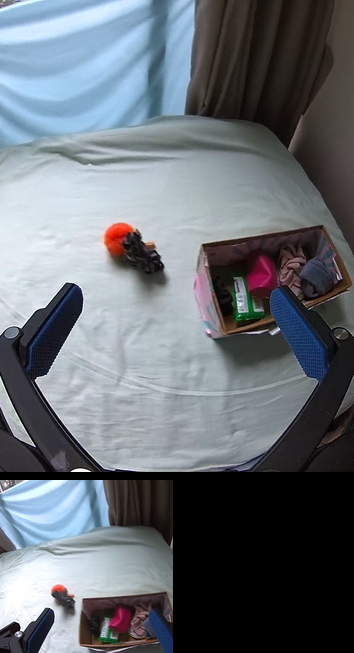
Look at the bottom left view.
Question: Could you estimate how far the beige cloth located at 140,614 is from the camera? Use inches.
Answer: roughly 13.8 in

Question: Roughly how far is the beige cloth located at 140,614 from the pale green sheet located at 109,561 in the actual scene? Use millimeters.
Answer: roughly 342 mm

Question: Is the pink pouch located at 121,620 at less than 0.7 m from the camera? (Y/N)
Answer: Y

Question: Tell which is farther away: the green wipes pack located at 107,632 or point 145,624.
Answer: the green wipes pack located at 107,632

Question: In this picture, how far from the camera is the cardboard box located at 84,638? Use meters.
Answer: roughly 0.340 m

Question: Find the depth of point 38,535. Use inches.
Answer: roughly 46.7 in

